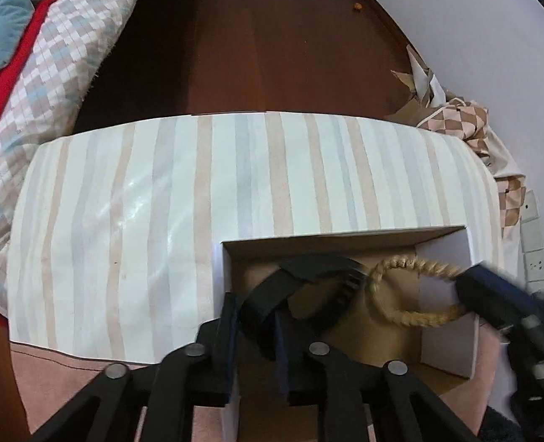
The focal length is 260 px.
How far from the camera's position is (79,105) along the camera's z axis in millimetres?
285

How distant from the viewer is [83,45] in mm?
255

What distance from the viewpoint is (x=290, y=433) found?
11.2 cm

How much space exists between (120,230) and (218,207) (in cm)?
8.8

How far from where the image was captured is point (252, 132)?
227 mm

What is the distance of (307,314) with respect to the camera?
0.185 metres

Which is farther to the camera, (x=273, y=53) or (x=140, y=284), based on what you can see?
(x=273, y=53)

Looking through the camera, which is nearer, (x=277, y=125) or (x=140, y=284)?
(x=140, y=284)

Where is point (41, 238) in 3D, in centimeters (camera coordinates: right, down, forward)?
(-22.6, 1.5, 17.8)

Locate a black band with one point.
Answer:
(307, 271)

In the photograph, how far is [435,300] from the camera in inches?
6.95

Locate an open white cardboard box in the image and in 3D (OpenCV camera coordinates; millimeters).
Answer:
(445, 237), at (138, 11, 170)

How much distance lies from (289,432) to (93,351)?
17.1 centimetres

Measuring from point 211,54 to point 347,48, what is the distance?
1.886ft

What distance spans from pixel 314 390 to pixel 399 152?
0.245 meters

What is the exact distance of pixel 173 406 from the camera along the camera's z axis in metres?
0.053

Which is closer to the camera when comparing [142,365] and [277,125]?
[142,365]

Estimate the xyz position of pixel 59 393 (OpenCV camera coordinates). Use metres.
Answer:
(-0.202, 0.167, 0.139)

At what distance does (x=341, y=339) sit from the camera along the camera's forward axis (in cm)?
18.6
